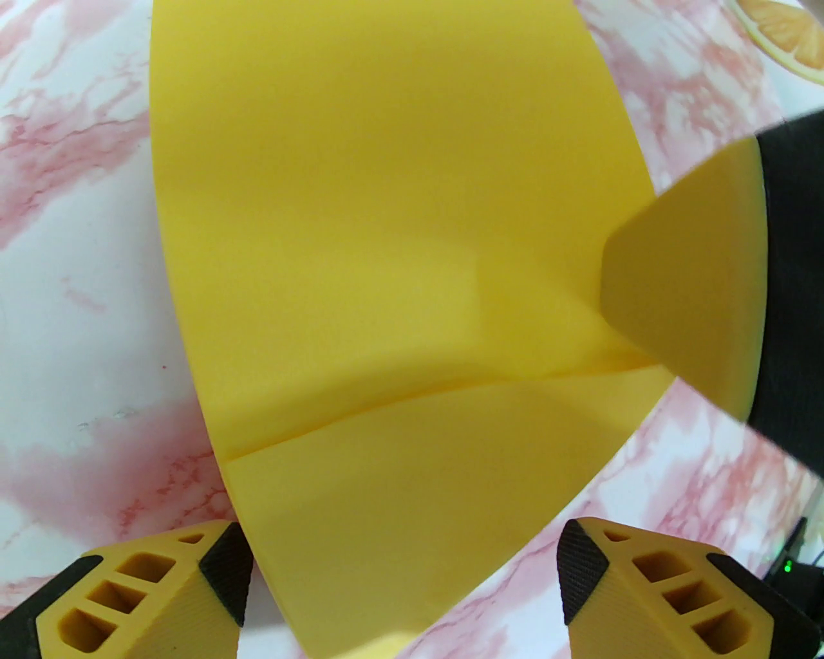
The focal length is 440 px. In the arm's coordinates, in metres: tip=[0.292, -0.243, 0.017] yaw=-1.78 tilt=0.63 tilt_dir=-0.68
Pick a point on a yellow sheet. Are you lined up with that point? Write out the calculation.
Yellow sheet: pixel (358, 440)
Going straight down, the gripper lands at: (359, 514)
Error right in the picture ≈ -0.006 m
Error up in the picture ≈ 0.024 m
Picture right, in the arm's axes = (cos(yaw), sin(yaw)) = (cos(-1.78), sin(-1.78)) = (-0.208, -0.978)
Picture up, in the arm's axes = (-sin(yaw), cos(yaw)) = (0.978, -0.208)
Move = error right · picture right + error up · picture up = -0.006 · (-0.208, -0.978) + 0.024 · (0.978, -0.208) = (0.025, 0.001) m
Goal = tip + move = (0.292, -0.243) + (0.025, 0.001) = (0.317, -0.242) m
Distance to move = √(0.025² + 0.001²) = 0.025 m
Lined up (within 0.02 m)? 0.025 ≥ 0.02, so no
